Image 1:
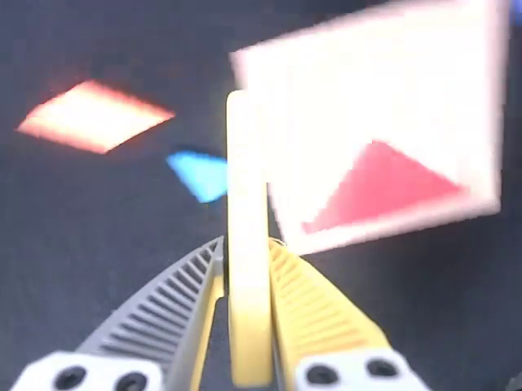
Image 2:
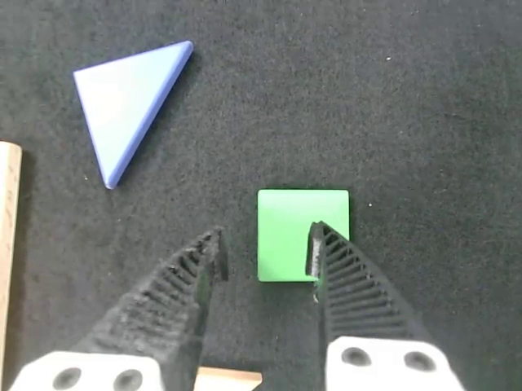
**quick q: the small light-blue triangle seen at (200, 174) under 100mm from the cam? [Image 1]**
no

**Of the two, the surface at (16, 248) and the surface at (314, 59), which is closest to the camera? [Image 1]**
The surface at (314, 59).

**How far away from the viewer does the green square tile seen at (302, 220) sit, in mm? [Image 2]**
About 144mm from the camera.

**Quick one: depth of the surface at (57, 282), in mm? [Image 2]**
148mm from the camera.

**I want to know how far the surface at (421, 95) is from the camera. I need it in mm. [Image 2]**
156mm.

